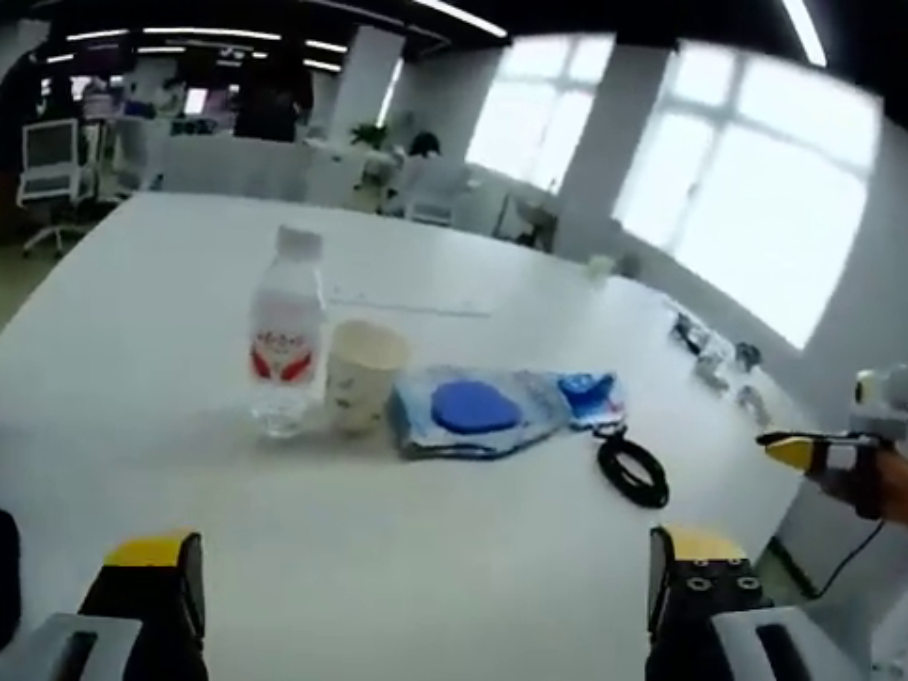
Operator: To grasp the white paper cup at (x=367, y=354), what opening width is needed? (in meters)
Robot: 0.054
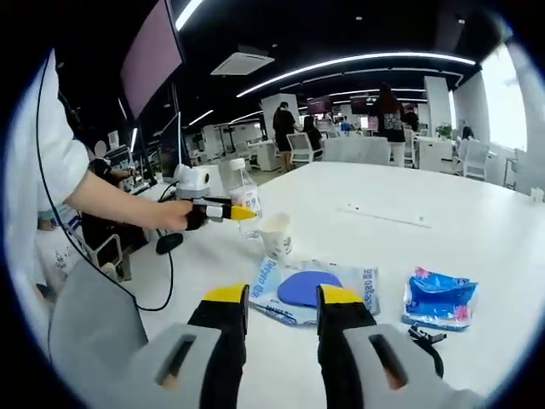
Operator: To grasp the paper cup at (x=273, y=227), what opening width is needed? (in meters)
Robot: 0.052
